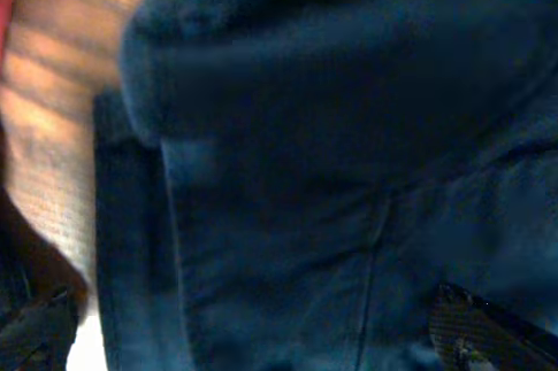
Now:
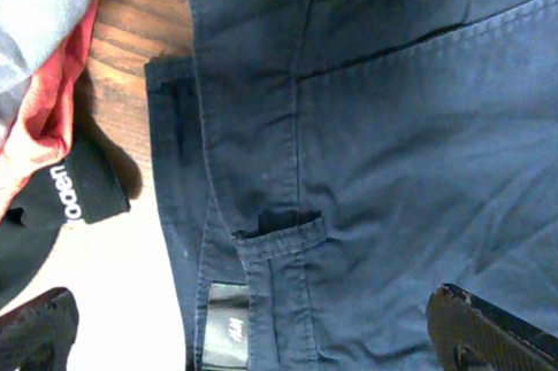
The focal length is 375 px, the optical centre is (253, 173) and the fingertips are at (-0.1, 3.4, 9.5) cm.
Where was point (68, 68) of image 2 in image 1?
out of view
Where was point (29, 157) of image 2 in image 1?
out of view
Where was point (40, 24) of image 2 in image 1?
out of view
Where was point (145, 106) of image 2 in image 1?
[91, 175]
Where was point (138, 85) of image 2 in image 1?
[82, 140]
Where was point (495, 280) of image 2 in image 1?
out of view
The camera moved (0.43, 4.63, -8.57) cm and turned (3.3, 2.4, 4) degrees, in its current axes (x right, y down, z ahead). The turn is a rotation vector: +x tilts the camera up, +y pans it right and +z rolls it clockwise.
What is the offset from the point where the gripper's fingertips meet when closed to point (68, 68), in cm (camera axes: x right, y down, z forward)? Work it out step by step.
In image 1: out of view, so can't triangulate
Depth by eye ≈ 18.0 cm
Right of the camera = (x - centre x) · depth / focal length = (68 - 253) · 18.0 / 375 = -8.9 cm
Down from the camera = (y - centre y) · depth / focal length = (68 - 173) · 18.0 / 375 = -5.0 cm
From the fingertips = (right, down, depth) - fingertips = (-8.9, -5.0, 18.0) - (-0.1, 3.4, 9.5) = (-8.8, -8.4, 8.5) cm
Is that point where the fingertips would close? no
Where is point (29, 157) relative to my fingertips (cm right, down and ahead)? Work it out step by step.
In image 1: out of view, so can't triangulate
Depth by eye ≈ 15.5 cm
Right of the camera = (x - centre x) · depth / focal length = (29 - 253) · 15.5 / 375 = -9.3 cm
Down from the camera = (y - centre y) · depth / focal length = (157 - 173) · 15.5 / 375 = -0.7 cm
From the fingertips = (right, down, depth) - fingertips = (-9.3, -0.7, 15.5) - (-0.1, 3.4, 9.5) = (-9.2, -4.1, 6.0) cm
Is that point where the fingertips would close? no
